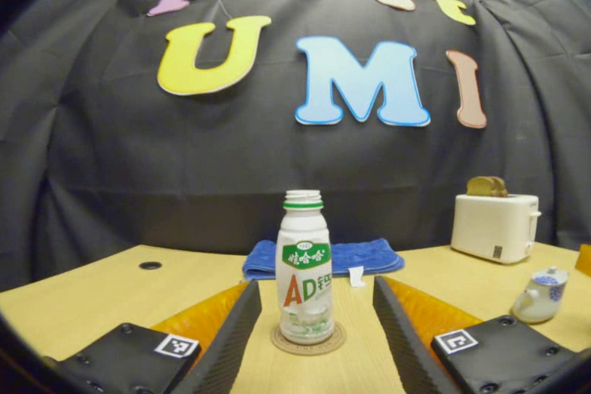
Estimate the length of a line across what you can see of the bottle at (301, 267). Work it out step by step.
Actual size: about 5.7 cm
Edges: (275, 269), (332, 266)
Size in pixels = sqrt((332 - 275)^2 + (269 - 266)^2) = 57 px
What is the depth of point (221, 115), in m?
0.584
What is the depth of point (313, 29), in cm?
61.7
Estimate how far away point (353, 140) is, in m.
0.611
